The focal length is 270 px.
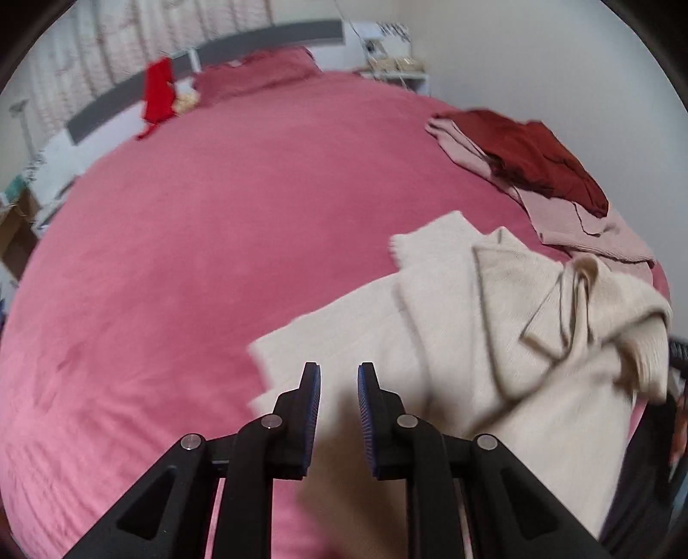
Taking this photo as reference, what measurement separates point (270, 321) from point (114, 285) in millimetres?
269

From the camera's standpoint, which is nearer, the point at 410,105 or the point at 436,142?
the point at 436,142

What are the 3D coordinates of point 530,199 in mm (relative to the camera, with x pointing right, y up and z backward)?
(290, 148, -299)

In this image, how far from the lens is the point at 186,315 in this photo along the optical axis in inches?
9.65

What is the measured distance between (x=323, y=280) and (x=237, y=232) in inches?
5.52

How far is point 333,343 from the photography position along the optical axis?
214mm

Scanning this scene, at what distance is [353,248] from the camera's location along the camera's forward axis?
0.279 m

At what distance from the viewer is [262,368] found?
20.9 centimetres

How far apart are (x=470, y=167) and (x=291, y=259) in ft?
1.065

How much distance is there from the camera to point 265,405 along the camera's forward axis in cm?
19.0

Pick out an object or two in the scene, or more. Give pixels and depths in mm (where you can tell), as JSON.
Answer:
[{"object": "pink bed", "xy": [194, 237], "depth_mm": 314}, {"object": "pillow", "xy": [258, 73]}, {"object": "red cloth", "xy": [159, 93]}, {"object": "cream knit sweater", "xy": [495, 344]}]

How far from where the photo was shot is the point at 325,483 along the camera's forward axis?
15.4 centimetres

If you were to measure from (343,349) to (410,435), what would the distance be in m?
0.140

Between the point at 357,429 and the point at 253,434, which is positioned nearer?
the point at 253,434

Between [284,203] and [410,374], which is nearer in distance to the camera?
[410,374]

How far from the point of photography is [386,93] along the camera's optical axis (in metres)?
0.665

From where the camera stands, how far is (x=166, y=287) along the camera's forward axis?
268 mm

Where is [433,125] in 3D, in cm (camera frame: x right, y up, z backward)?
(19.5, 35.3, -43.2)
